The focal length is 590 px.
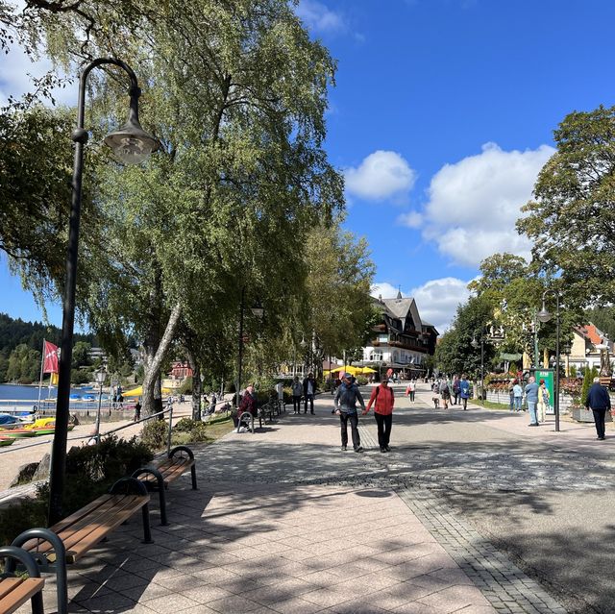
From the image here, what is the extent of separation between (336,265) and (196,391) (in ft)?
64.3

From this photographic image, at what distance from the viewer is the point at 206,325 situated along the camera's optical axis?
59.6ft

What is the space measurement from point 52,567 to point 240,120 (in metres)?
15.6

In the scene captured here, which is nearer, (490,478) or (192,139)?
(490,478)

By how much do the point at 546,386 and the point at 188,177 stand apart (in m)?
17.2

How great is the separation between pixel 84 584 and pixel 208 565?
1056mm

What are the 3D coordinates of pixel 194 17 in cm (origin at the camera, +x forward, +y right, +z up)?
(1224, -233, 598)

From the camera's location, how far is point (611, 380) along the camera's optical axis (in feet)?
117

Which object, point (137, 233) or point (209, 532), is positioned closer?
point (209, 532)

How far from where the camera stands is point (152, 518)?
7.14 metres

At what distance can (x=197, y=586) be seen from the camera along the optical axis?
188 inches

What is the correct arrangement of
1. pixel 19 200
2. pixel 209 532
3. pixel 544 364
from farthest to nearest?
pixel 544 364
pixel 19 200
pixel 209 532

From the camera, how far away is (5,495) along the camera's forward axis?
29.7ft

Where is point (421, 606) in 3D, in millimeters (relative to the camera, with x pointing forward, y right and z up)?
(4363, 839, -2209)

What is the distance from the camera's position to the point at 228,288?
58.3 feet

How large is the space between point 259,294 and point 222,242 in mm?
5328

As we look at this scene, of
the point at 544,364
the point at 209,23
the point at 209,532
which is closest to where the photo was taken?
the point at 209,532

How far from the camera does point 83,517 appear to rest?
5281 mm

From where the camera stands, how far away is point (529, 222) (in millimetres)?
34156

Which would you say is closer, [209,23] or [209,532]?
[209,532]

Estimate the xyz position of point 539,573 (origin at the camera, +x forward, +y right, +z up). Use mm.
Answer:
(5250, 2058, -2360)

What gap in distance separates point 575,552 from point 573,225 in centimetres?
3007

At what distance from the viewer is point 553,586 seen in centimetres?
490
